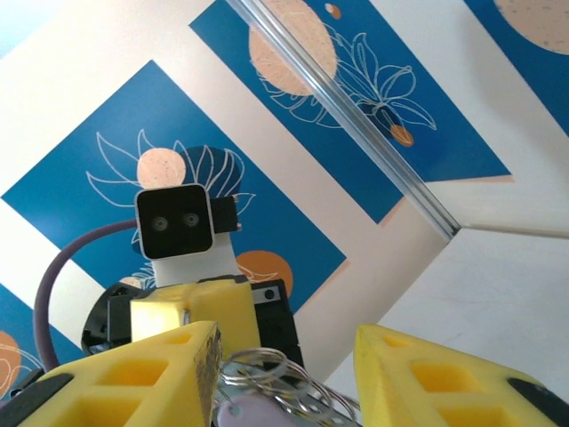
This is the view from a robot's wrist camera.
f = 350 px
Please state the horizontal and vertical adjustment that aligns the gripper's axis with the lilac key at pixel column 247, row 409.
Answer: 1.7 cm to the left, then 7.2 cm down
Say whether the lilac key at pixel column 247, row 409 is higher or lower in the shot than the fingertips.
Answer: lower
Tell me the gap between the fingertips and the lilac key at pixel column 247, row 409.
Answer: 7.9 cm
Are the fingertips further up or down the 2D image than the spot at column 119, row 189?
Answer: down
